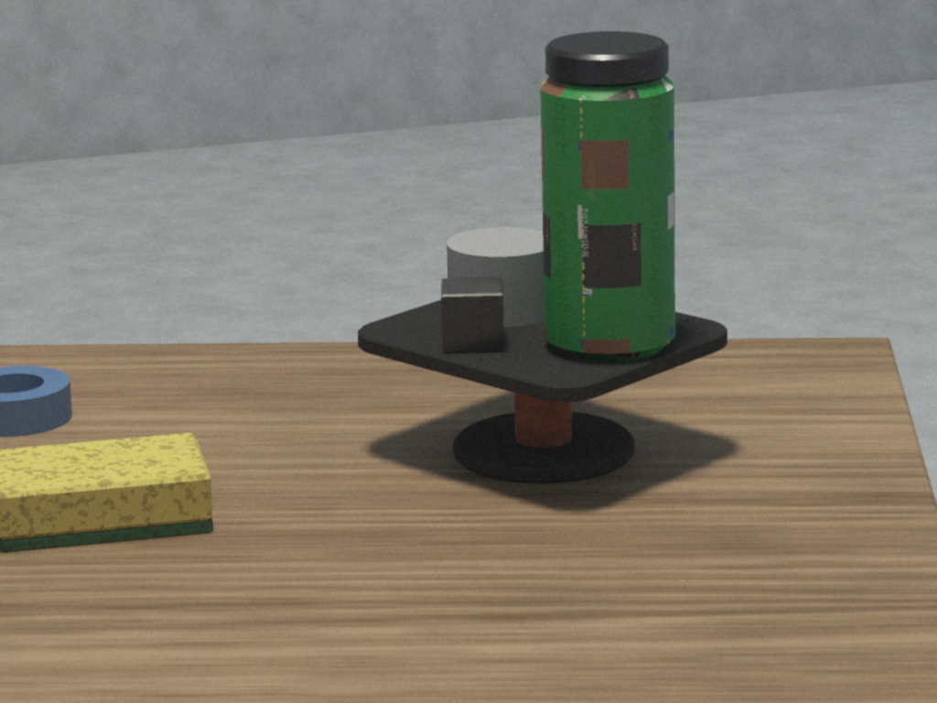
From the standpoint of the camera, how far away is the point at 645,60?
136.4cm

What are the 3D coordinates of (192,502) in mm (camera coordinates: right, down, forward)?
(-126, 69, 1377)

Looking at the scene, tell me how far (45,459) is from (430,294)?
2.59 meters

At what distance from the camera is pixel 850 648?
1.24m

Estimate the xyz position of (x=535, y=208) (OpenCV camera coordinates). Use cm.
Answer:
(9.8, -20.8, 438.7)

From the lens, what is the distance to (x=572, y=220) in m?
1.38

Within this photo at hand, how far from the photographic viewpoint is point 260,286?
403.3cm

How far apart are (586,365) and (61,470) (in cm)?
24.7

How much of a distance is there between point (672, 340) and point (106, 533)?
0.28m

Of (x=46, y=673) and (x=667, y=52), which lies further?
(x=667, y=52)

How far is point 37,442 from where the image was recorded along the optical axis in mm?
1511

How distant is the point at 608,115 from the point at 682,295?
8.514ft

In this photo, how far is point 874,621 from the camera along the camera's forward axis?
126.8cm

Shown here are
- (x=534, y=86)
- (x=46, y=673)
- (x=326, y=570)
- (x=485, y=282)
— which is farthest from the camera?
(x=534, y=86)

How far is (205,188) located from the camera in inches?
178.95

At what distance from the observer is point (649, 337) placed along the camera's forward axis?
1.40 meters

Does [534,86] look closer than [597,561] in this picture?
No
